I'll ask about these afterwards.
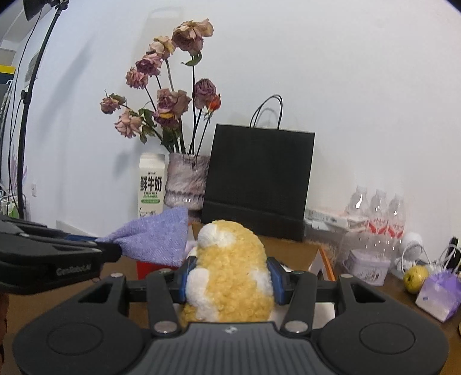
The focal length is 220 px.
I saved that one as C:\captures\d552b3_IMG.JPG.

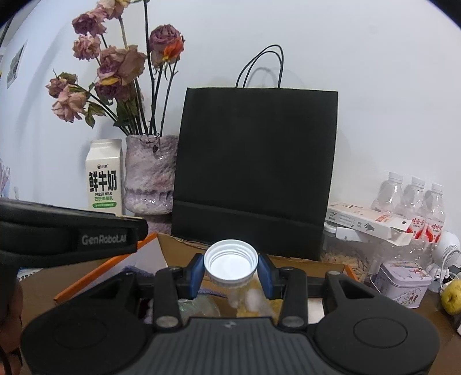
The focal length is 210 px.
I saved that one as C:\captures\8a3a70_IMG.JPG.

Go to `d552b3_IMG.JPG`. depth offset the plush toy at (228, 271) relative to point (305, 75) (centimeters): -47.1
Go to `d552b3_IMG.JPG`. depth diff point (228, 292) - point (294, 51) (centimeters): -48.4
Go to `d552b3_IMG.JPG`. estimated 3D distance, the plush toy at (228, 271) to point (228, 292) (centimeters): 1.3
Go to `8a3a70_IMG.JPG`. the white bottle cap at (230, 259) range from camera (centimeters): 14.4
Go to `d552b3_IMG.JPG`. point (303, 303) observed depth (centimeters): 6.6
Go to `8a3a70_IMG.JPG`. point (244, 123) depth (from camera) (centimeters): 30.7
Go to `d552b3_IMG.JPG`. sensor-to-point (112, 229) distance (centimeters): 84.0
